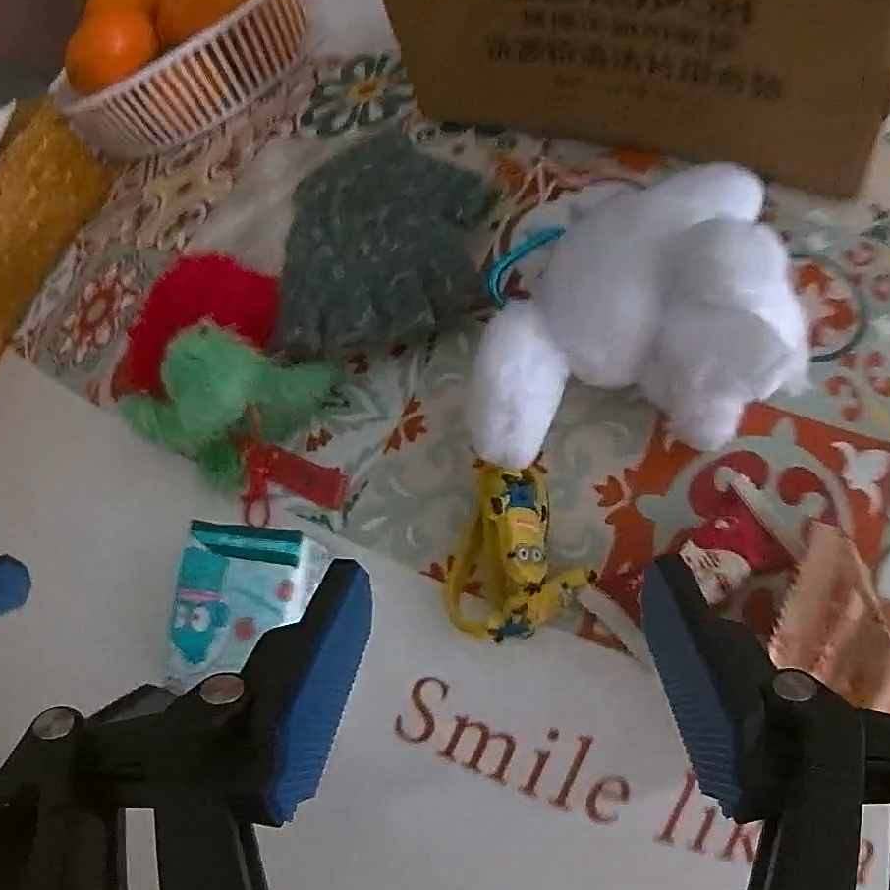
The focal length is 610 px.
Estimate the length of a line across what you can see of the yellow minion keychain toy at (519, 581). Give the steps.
Actual size ≈ 5.2 cm
Edges: (503, 641), (546, 489)
Size in pixels = √((546 - 503)² + (641 - 489)²) = 158 px
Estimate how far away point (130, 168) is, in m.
0.381
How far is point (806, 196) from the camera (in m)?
0.246
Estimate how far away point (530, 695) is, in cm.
18.2
